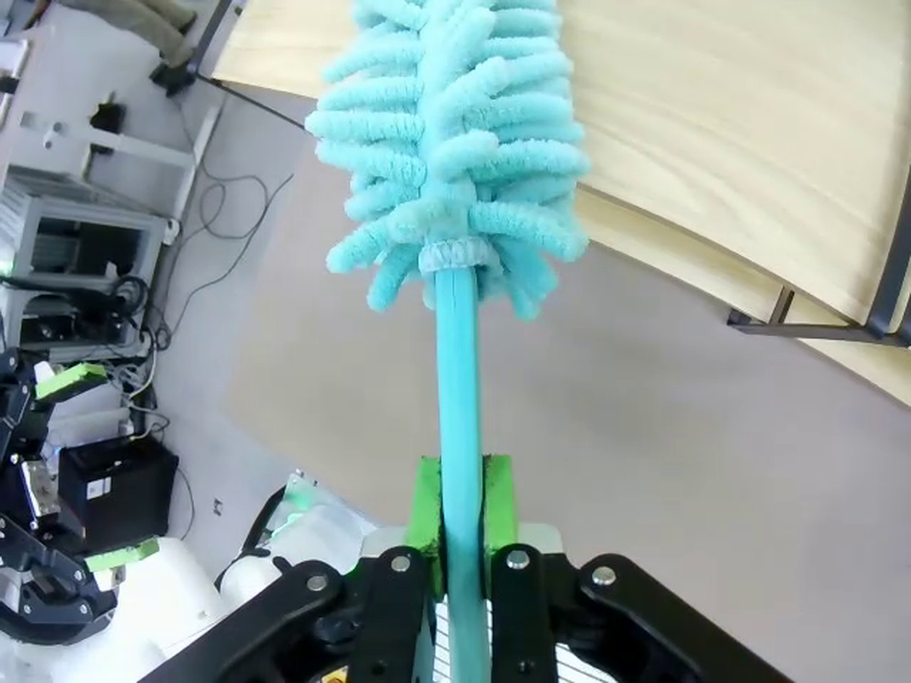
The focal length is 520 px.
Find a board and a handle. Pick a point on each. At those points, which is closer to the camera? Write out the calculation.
Board: pixel (740, 143), depth ≈ 19.0 cm
Handle: pixel (459, 386), depth ≈ 12.9 cm
Comparison: 12.9 < 19.0
Closer to the camera: handle
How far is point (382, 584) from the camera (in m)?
0.099
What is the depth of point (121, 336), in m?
1.825
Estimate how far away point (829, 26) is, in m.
0.166
